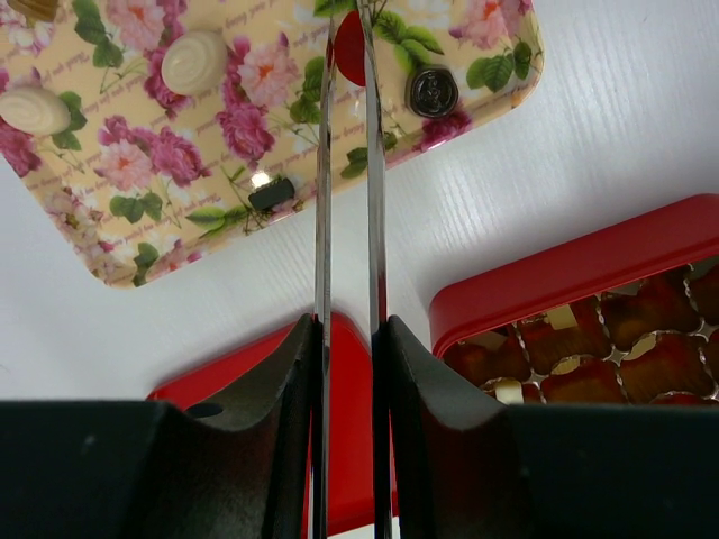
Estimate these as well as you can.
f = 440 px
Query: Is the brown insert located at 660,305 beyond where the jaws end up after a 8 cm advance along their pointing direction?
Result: nope
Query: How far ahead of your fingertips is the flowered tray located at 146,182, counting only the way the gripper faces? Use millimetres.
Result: 134
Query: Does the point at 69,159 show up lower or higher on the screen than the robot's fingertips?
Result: higher
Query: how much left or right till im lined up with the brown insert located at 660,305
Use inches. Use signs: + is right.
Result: 6.6
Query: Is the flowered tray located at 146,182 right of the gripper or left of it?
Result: left
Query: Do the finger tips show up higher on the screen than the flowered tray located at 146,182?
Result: nope
